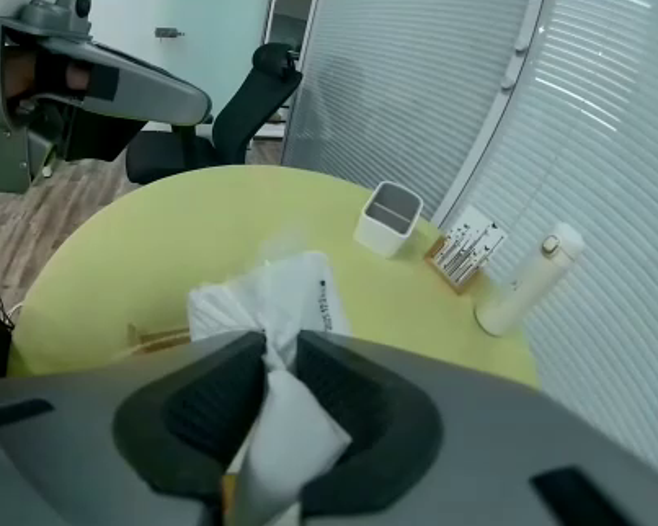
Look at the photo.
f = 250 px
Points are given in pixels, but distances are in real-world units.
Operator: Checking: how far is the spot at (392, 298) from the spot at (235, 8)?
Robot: 217.2 centimeters
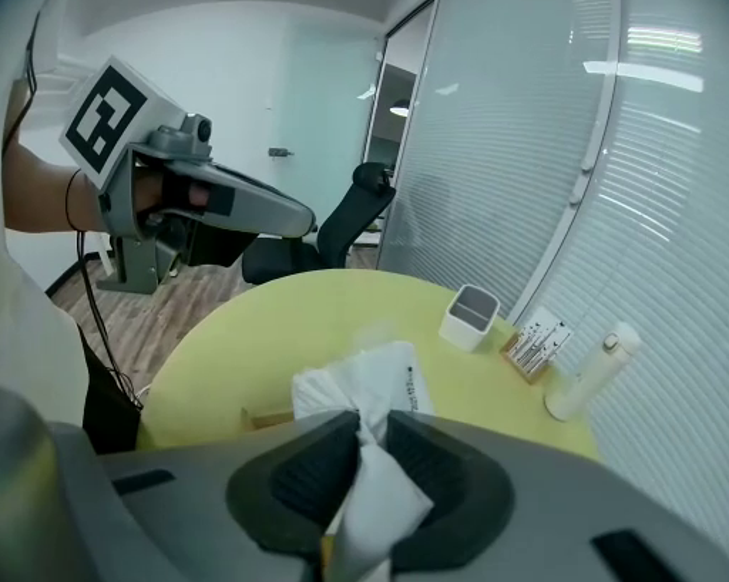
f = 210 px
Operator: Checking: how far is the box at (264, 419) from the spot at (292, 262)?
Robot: 95.0 centimeters
